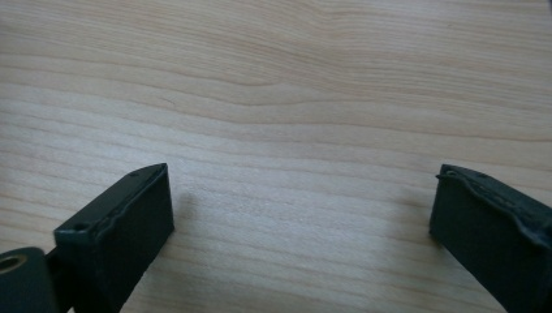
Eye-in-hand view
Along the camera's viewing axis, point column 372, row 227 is 100 millimeters out.
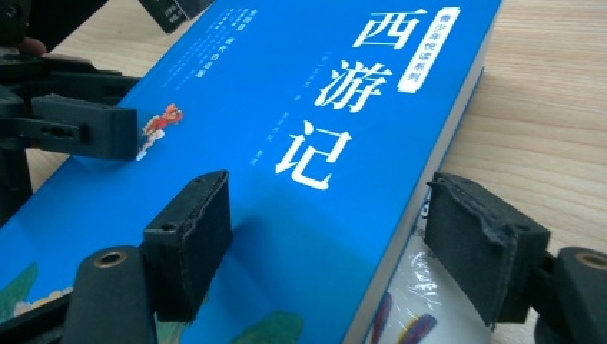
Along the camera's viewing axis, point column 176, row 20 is 311 millimeters out.
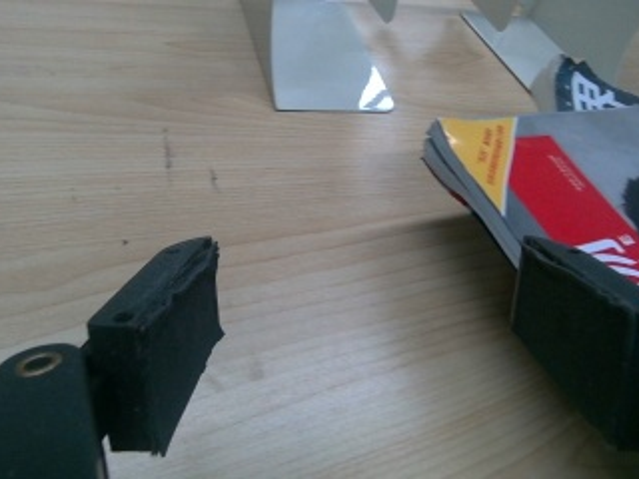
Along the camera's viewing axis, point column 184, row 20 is 295 millimeters out.
